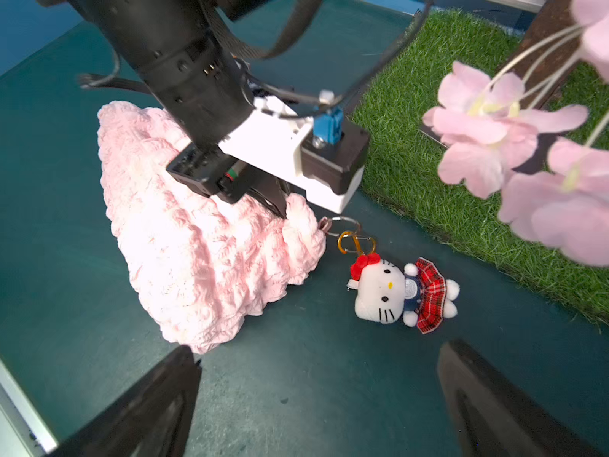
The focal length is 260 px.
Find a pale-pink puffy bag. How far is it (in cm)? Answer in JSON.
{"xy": [214, 256], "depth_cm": 22.5}
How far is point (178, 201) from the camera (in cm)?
23.7
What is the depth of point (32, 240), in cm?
32.6
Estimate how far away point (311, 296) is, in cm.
27.6
